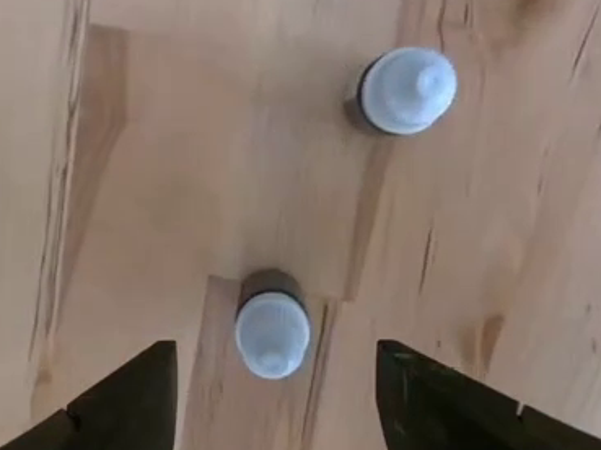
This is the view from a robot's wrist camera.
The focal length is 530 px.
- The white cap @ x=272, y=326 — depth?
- 12.7 cm
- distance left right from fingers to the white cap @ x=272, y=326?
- left by 0.1 cm
